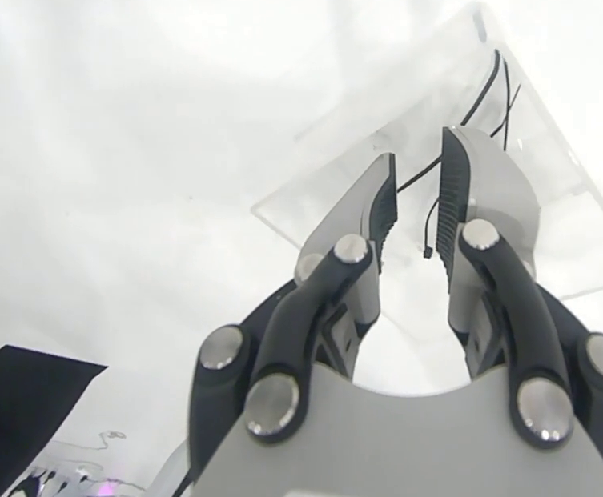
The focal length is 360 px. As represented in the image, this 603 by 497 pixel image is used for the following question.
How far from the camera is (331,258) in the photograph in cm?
8.7

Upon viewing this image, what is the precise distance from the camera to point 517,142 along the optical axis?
117 millimetres

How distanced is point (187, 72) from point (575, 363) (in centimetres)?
15.5

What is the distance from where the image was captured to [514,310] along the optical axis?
0.065 m

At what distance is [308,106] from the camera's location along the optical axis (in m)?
0.138

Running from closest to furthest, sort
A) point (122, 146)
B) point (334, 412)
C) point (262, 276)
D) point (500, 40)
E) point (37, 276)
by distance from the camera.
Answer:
point (334, 412) < point (500, 40) < point (122, 146) < point (262, 276) < point (37, 276)

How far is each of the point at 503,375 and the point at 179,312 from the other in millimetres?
253

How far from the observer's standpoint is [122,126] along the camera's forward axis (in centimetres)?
17.7

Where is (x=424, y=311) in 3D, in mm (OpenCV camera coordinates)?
(73, 38, 216)

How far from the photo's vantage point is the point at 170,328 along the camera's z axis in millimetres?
311

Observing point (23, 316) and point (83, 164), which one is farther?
point (23, 316)

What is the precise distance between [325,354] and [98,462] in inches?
152.20

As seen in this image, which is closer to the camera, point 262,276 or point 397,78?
point 397,78

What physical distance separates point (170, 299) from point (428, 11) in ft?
0.792

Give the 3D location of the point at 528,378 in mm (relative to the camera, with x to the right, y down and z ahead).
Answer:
(38, 23, 60)

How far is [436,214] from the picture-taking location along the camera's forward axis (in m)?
0.158

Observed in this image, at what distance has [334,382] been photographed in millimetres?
73

